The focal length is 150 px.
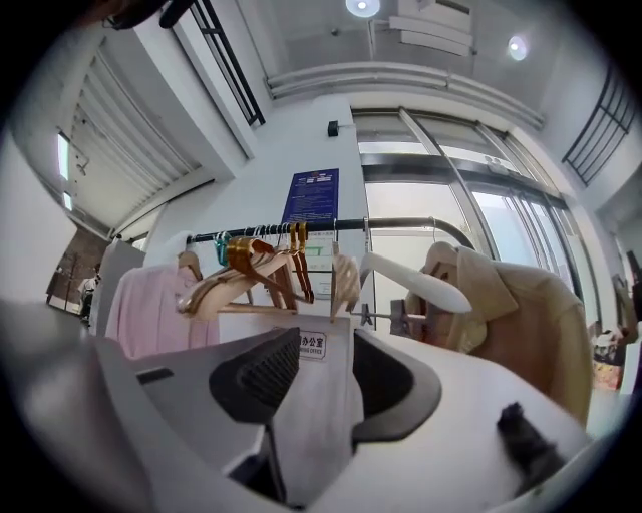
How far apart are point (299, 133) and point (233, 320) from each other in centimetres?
171.0

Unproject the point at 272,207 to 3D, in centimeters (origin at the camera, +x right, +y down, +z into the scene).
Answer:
(-31.0, -29.3, 88.5)

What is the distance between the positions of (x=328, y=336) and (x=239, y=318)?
0.452 meters

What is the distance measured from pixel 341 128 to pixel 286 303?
1.562m

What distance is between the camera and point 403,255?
977 mm

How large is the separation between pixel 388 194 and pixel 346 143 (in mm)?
562

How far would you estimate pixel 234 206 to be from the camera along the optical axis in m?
1.007

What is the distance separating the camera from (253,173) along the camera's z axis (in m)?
1.141

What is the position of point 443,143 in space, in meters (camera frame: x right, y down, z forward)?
(1.733, -1.603, 1.525)

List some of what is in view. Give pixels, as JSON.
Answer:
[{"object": "wooden hanger", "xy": [344, 283]}, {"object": "white hanger", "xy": [415, 283]}]

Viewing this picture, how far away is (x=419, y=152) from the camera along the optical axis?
1.502 m

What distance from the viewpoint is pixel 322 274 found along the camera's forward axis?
2.084 ft

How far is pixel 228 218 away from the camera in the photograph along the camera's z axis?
96.9 cm

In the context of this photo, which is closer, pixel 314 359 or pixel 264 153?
pixel 314 359

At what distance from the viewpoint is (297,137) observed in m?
1.260

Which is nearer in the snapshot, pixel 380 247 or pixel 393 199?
pixel 380 247

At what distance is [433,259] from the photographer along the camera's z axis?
0.302 metres

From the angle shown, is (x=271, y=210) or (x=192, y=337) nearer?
(x=192, y=337)
